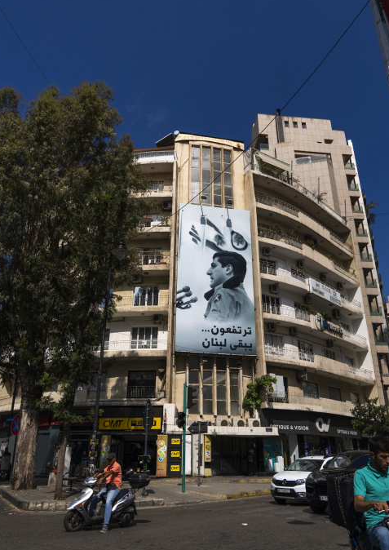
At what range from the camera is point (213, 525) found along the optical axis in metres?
8.30

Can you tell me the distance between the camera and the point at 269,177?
32.4 m

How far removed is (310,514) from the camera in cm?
1006

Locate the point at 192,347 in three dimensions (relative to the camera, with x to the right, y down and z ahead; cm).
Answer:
(-14, 427, 2501)

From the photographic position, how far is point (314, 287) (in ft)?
103

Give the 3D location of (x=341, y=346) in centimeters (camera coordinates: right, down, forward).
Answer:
(1223, 594, 3519)

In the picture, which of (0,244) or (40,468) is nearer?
(0,244)

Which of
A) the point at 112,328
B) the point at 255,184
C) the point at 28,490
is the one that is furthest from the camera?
the point at 255,184

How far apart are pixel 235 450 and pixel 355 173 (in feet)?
103

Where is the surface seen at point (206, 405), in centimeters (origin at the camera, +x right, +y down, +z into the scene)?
(72, 761, 2473)

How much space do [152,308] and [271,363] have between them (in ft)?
28.2

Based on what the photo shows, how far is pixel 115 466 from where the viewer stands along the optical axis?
329 inches

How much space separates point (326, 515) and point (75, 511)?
594 cm

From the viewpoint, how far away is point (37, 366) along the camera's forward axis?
628 inches

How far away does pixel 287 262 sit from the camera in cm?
3218

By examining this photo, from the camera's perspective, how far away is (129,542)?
679 centimetres

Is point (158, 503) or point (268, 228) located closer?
point (158, 503)

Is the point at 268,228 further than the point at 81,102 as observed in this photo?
Yes

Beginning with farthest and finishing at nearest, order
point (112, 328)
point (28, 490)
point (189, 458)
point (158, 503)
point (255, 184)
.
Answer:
point (255, 184), point (112, 328), point (189, 458), point (28, 490), point (158, 503)

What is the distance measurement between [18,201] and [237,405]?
667 inches

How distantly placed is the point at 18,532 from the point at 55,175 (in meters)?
12.5

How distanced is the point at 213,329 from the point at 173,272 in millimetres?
4489

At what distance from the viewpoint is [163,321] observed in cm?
2713
